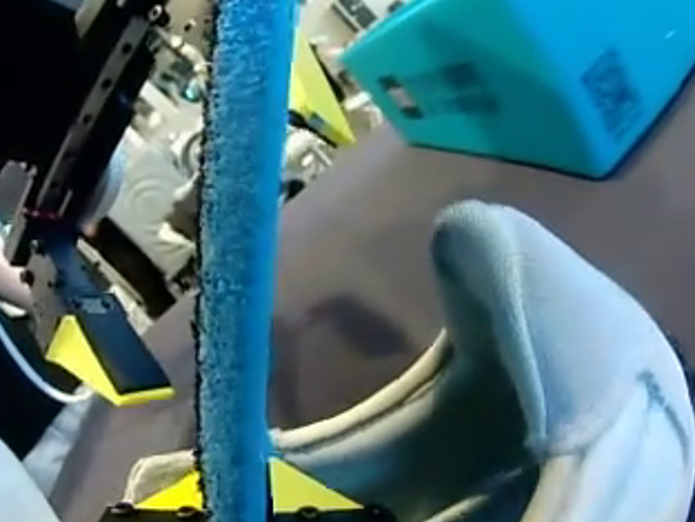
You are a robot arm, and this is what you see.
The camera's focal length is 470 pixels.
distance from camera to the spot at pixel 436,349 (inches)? 4.3 in
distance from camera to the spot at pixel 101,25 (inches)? 5.1 in
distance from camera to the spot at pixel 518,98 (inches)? 11.2 in
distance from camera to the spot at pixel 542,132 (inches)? 11.4 in
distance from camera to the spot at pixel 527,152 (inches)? 12.9 in
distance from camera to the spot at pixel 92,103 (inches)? 5.7 in
